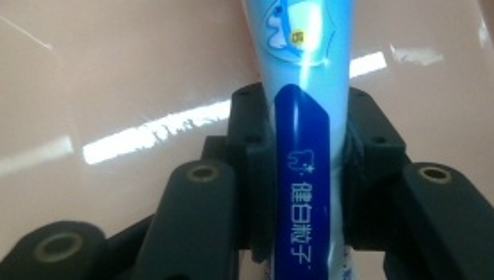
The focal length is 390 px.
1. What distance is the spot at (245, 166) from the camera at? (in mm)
83 mm
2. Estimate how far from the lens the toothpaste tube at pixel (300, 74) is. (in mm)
86 mm
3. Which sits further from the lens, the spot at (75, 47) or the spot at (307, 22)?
the spot at (75, 47)
